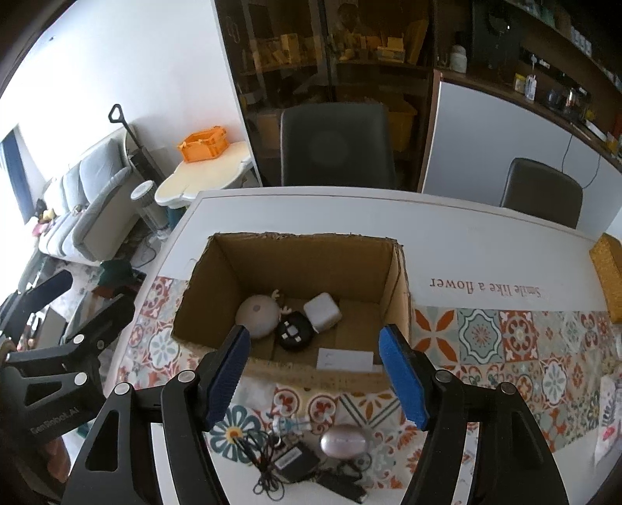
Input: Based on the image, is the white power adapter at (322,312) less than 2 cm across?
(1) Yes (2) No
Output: 2
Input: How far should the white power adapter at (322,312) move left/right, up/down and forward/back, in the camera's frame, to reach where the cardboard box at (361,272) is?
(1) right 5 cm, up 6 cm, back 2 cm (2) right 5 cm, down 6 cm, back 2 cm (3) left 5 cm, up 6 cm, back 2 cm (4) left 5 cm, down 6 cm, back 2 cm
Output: 1
